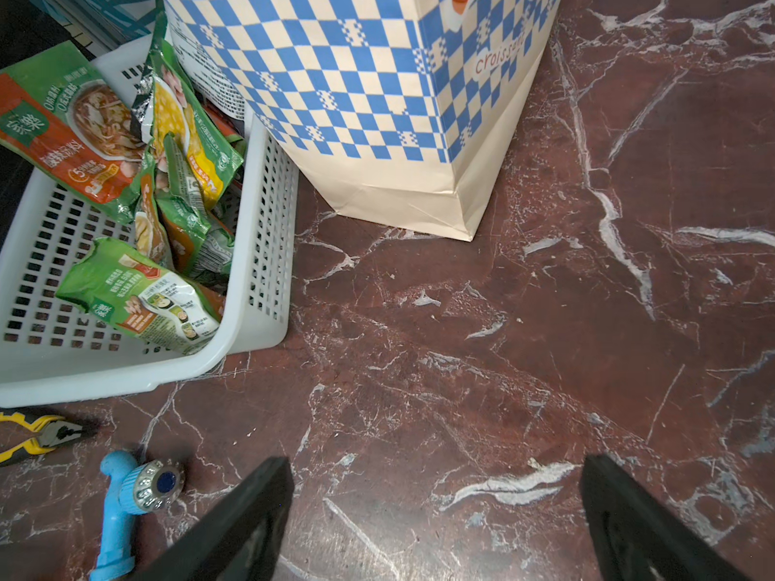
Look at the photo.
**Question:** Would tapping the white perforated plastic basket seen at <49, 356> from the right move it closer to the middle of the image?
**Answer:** no

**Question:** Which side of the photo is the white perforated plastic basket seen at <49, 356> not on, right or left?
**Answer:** right

